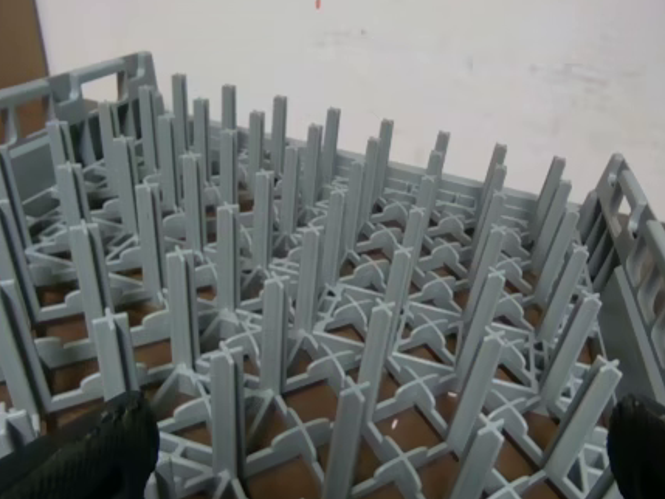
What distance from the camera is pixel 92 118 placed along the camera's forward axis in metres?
0.481

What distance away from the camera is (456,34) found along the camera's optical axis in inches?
20.44

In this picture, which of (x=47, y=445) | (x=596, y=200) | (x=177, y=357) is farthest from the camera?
(x=596, y=200)

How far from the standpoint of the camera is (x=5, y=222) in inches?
11.03

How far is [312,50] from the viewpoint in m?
0.564

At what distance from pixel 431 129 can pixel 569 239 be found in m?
0.245

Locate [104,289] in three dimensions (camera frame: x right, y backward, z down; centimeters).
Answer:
(-12.9, -30.0, 2.2)

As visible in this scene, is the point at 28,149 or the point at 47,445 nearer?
the point at 47,445

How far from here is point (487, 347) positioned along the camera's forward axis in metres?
0.240

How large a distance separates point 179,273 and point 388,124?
1.004 ft

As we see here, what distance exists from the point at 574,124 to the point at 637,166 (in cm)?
9.0

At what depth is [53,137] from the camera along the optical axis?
42.6 centimetres

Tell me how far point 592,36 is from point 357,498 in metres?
0.487

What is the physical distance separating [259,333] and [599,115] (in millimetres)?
440

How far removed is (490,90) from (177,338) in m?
0.422

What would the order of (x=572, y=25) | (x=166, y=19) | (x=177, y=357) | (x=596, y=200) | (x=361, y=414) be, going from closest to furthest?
1. (x=361, y=414)
2. (x=177, y=357)
3. (x=596, y=200)
4. (x=572, y=25)
5. (x=166, y=19)

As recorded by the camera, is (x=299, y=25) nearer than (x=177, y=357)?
No

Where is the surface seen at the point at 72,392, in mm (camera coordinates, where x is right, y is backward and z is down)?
(-133, -272, 74)

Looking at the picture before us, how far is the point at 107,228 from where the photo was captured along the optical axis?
0.397 metres

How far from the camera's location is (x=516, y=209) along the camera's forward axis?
0.516 meters

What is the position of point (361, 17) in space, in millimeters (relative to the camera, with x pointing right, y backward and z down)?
(32, -535, -248)

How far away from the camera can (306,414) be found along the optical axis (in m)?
0.290

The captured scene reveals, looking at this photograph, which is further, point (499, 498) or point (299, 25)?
point (299, 25)
